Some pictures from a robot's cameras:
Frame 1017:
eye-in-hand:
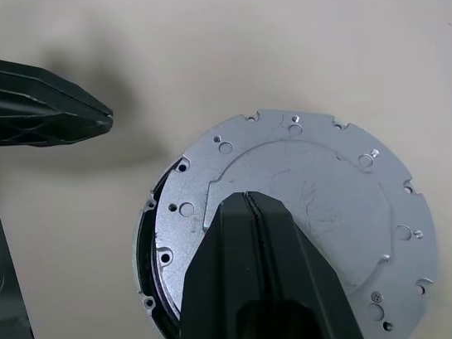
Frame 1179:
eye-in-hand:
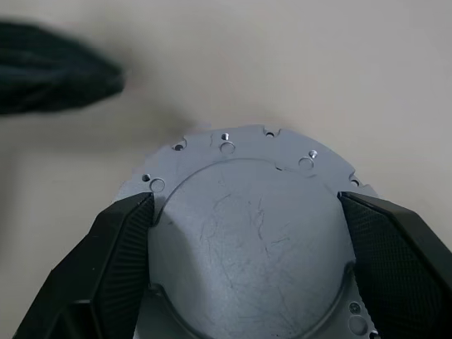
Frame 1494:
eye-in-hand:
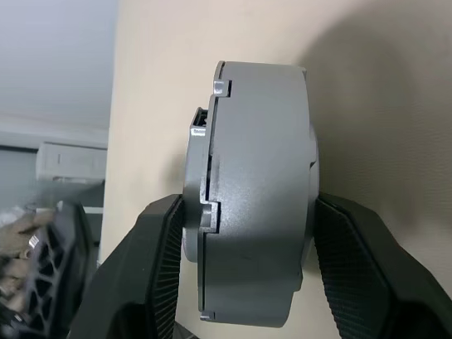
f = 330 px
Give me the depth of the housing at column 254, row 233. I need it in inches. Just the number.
3.3
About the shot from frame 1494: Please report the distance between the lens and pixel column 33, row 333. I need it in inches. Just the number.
6.7
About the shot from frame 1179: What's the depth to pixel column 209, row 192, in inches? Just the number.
3.8
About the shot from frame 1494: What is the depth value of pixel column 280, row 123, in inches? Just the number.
3.5
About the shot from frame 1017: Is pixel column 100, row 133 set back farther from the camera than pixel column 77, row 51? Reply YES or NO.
NO
